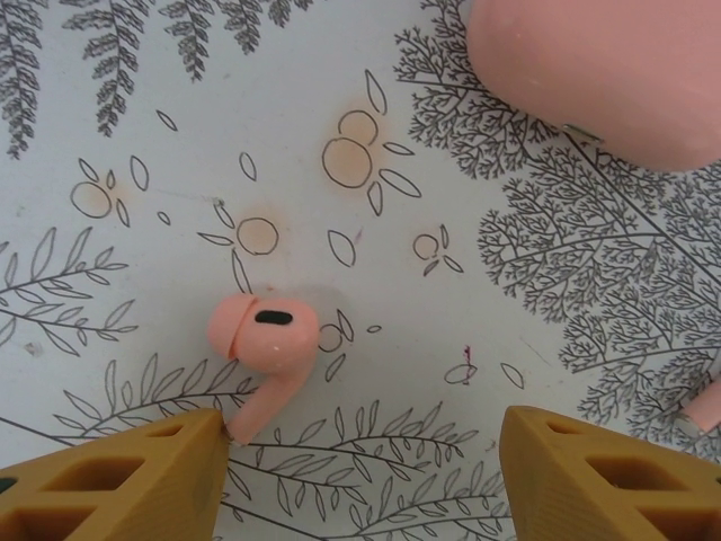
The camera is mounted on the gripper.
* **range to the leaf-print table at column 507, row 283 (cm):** 9.9
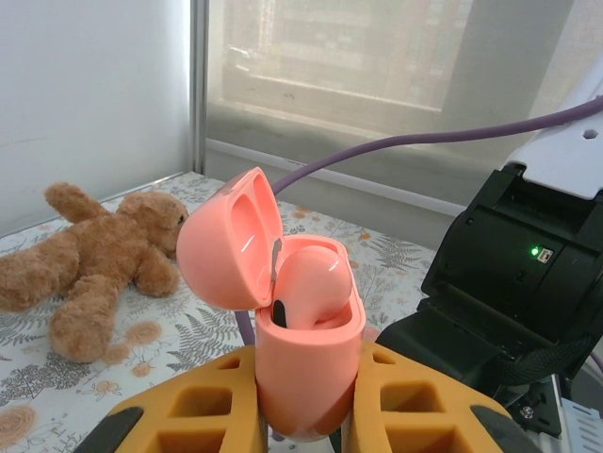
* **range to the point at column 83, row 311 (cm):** 38.4
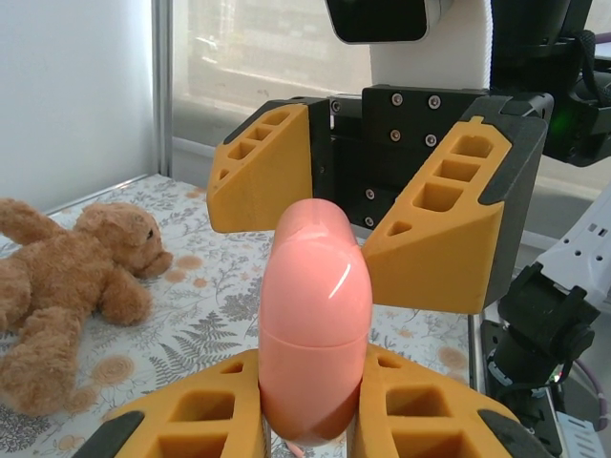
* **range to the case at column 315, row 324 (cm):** 6.2
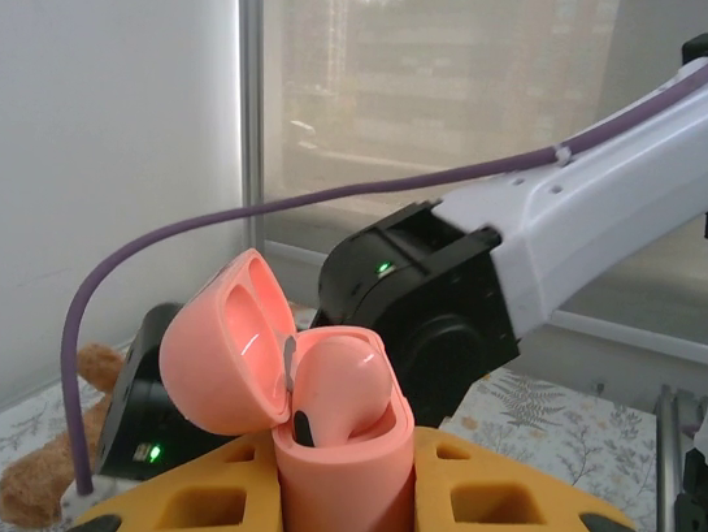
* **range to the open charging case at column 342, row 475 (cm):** 6.7
